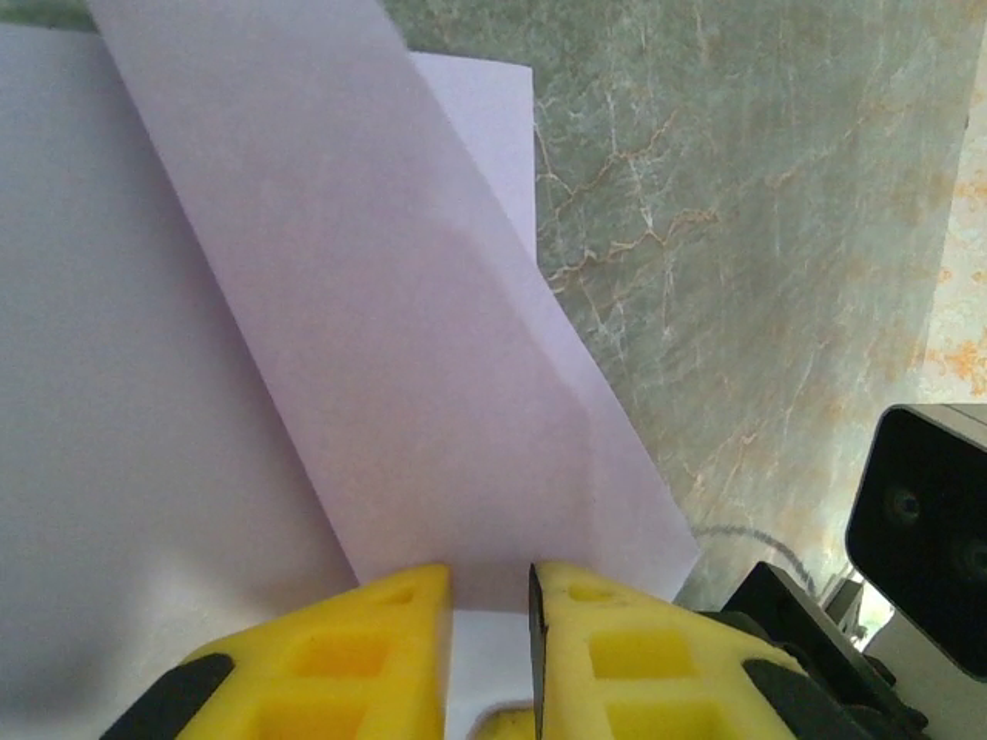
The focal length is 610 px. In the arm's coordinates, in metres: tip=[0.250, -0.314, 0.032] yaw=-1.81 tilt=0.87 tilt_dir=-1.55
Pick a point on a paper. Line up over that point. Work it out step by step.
Paper: at (464, 438)
Where the gripper would land: (489, 593)
Error right in the image ≈ -0.001 m
Error up in the image ≈ 0.025 m
Image right, in the arm's axes = (cos(yaw), sin(yaw)) = (cos(-1.81), sin(-1.81)) = (-0.237, -0.972)
Image up, in the arm's axes = (-sin(yaw), cos(yaw)) = (0.972, -0.237)
Move = error right × image right + error up × image up = -0.001 × (-0.237, -0.972) + 0.025 × (0.972, -0.237) = (0.025, -0.005) m
New position = tip + move = (0.250, -0.314) + (0.025, -0.005) = (0.275, -0.319) m
Length of the move = √(0.025² + (-0.005)²) = 0.025 m
Lined up before moving (within 0.02 m)? 0.025 ≥ 0.02, so no
